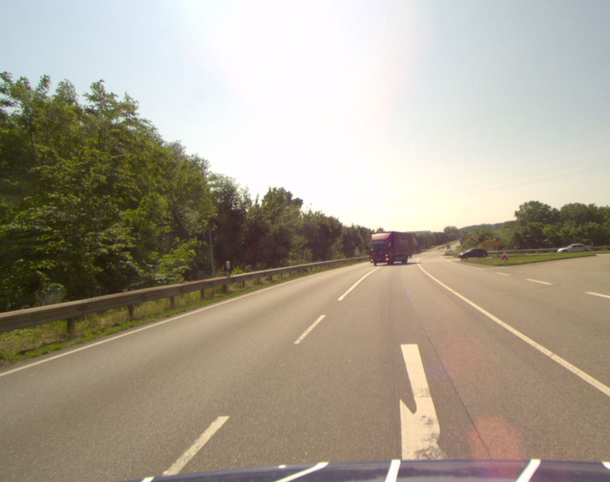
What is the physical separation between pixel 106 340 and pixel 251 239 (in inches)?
1052

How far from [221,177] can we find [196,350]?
2450cm

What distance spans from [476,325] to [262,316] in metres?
5.61

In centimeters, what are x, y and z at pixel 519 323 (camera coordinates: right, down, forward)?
(442, 171, 772)

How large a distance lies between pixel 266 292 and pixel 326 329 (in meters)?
9.51

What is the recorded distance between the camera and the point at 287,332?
880 cm

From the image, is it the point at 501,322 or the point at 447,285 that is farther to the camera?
the point at 447,285

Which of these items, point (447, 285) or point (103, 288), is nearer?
point (447, 285)

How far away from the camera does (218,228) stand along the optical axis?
30.8 m

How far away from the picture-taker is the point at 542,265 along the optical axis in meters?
28.6

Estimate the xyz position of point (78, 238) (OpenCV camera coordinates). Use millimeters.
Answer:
(-7642, -46, 16710)

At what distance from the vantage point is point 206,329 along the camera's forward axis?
9972mm

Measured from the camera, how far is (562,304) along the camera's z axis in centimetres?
974

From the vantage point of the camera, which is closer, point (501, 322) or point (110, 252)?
point (501, 322)

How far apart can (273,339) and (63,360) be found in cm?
335

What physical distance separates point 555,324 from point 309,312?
6293 mm

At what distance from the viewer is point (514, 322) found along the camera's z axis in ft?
25.9

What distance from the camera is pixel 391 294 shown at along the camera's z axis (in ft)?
48.2

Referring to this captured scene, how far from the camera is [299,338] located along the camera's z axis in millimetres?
8145

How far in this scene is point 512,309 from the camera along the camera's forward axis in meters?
9.56

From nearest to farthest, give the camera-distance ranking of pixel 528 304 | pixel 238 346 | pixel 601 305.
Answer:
pixel 238 346
pixel 601 305
pixel 528 304

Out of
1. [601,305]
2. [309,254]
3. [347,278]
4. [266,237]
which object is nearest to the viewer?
[601,305]

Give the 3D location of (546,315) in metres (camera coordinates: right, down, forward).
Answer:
(5.53, 1.70, 8.43)
